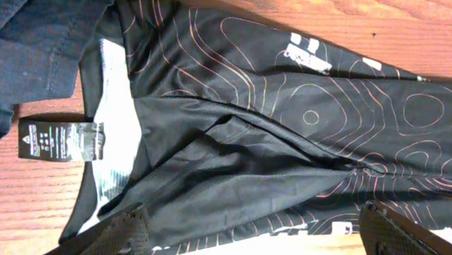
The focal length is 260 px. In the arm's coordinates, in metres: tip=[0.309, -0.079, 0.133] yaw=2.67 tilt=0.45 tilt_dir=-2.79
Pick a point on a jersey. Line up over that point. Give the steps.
Jersey: at (317, 122)
Spot straight below the gripper: (203, 141)
Error right in the picture ≈ 0.109 m
Error up in the picture ≈ 0.014 m
Picture right, in the arm's axes = (cos(yaw), sin(yaw)) = (cos(2.67), sin(2.67)) = (-0.891, 0.454)
Picture up, in the arm's axes = (-sin(yaw), cos(yaw)) = (-0.454, -0.891)
Move = error right × picture right + error up × picture up = 0.109 × (-0.891, 0.454) + 0.014 × (-0.454, -0.891) = (-0.103, 0.037) m
New position = tip + move = (0.309, -0.079) + (-0.103, 0.037) = (0.206, -0.042) m
Distance to move = √((-0.103)² + 0.037²) = 0.109 m
Lined up before the move (within 0.02 m)? 0.109 ≥ 0.02, so no
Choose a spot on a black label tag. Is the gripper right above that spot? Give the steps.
Black label tag: at (60, 140)
Spot straight below the gripper: (203, 141)
Error right in the picture ≈ -0.104 m
Error up in the picture ≈ 0.006 m
Picture right, in the arm's axes = (cos(yaw), sin(yaw)) = (cos(2.67), sin(2.67)) = (-0.891, 0.454)
Picture up, in the arm's axes = (-sin(yaw), cos(yaw)) = (-0.454, -0.891)
Move = error right × picture right + error up × picture up = -0.104 × (-0.891, 0.454) + 0.006 × (-0.454, -0.891) = (0.090, -0.053) m
New position = tip + move = (0.309, -0.079) + (0.090, -0.053) = (0.399, -0.132) m
Distance to move = √(0.090² + (-0.053)²) = 0.104 m
Lined up (within 0.02 m)? 0.104 ≥ 0.02, so no
